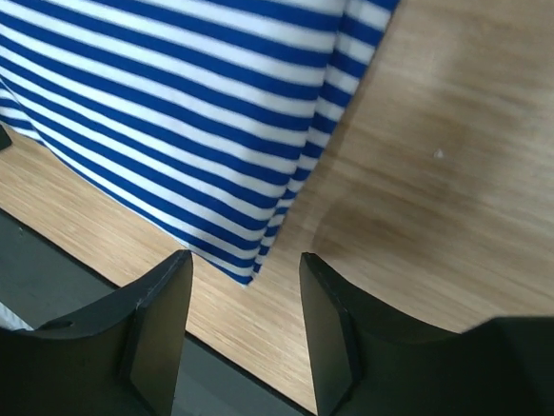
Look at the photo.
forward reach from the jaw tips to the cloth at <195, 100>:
31 millimeters
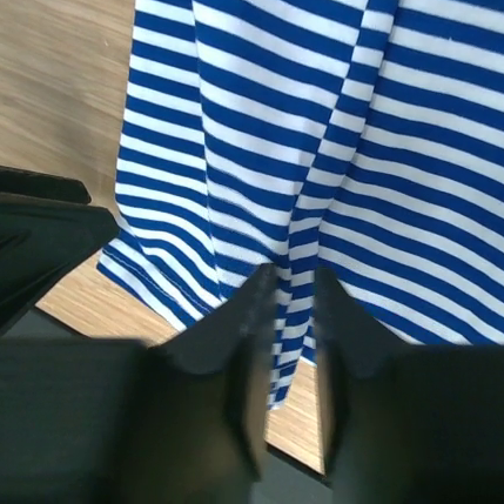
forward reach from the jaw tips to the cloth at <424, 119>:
29 millimeters
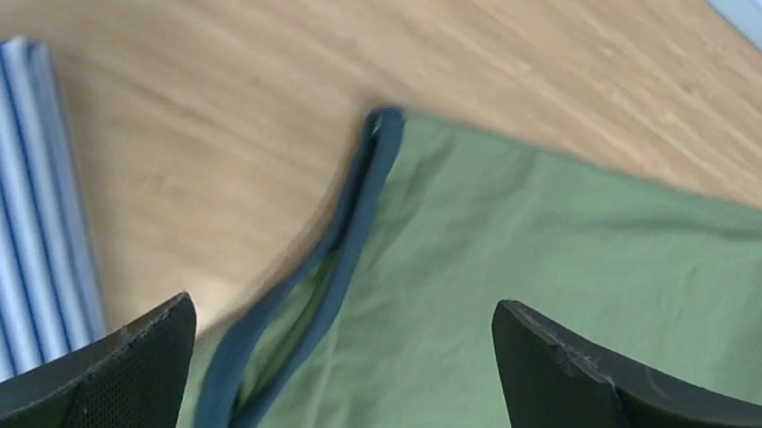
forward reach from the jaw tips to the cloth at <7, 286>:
45 millimeters
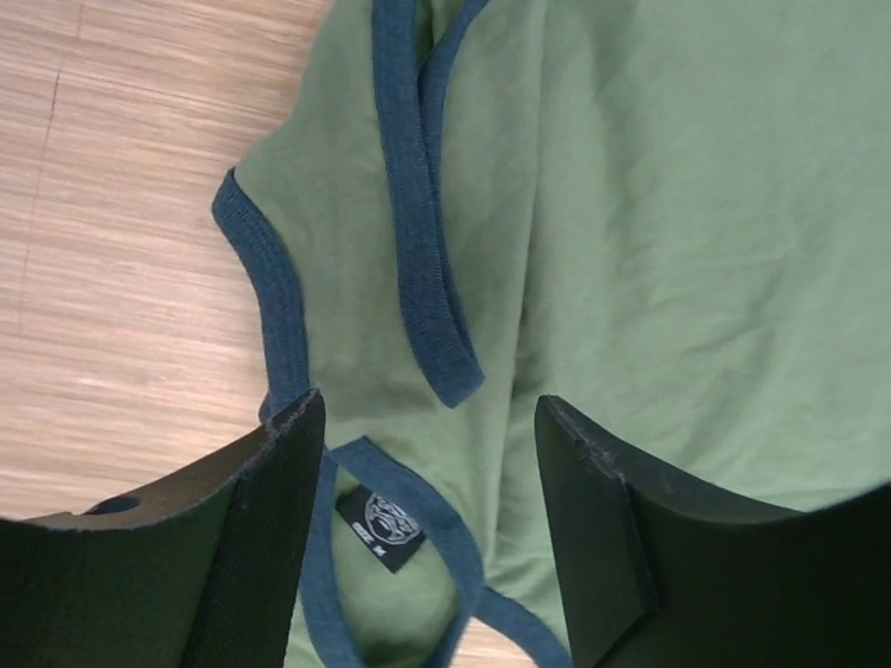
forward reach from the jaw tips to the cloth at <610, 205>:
100 millimeters
